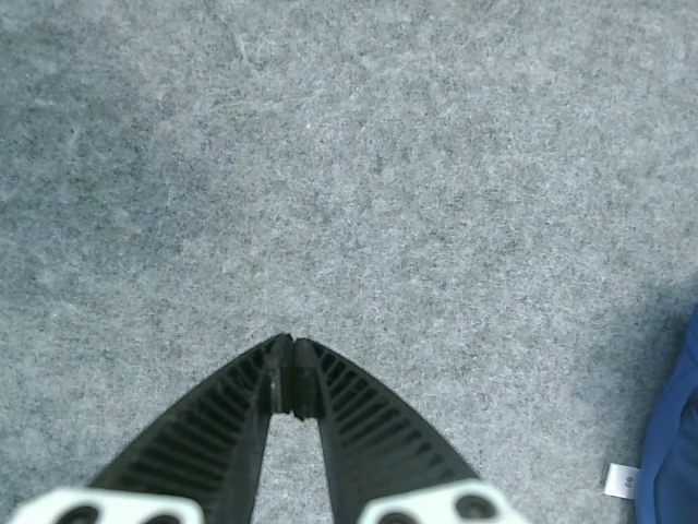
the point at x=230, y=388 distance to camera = 10.6 cm
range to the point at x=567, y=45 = 21.1 cm
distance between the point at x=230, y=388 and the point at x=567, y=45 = 19.8 cm
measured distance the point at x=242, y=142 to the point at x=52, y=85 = 7.4 cm
